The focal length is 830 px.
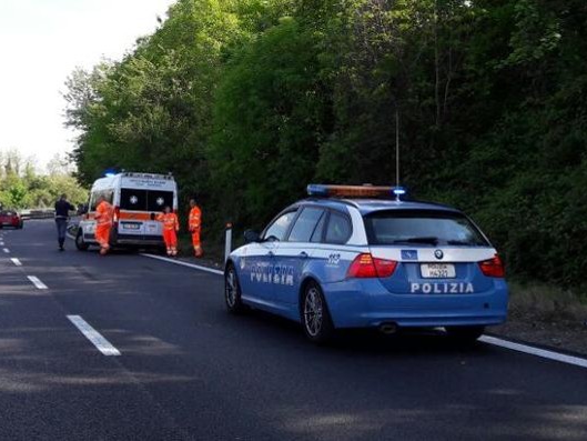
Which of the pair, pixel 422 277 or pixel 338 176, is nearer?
pixel 422 277

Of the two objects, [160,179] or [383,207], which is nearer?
[383,207]

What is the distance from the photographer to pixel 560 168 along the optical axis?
53.2ft

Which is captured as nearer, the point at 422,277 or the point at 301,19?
the point at 422,277

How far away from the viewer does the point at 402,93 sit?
19710 mm

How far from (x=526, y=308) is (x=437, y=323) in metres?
3.19

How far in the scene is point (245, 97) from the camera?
24404mm

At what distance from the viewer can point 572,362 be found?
7.01 m

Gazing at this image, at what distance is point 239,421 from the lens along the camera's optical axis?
5.05 meters

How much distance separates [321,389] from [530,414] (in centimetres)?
149

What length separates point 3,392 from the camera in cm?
580

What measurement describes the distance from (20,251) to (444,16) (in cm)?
1395

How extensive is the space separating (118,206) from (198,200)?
42.6 ft

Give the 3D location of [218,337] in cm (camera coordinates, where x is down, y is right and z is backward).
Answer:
(118, -77, -837)

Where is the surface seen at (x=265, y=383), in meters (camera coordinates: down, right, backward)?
(1.21, -0.21, -6.15)

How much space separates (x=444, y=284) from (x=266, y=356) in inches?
67.3

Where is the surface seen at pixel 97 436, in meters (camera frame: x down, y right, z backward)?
(1.23, -1.13, -4.72)

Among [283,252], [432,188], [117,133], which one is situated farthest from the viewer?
[117,133]

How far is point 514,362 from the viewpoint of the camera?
707cm

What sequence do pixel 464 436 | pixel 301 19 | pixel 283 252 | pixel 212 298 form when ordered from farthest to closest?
1. pixel 301 19
2. pixel 212 298
3. pixel 283 252
4. pixel 464 436

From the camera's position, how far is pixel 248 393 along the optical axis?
581 cm

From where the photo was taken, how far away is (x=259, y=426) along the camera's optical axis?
4959 mm

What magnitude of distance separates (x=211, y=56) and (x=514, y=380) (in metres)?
30.8
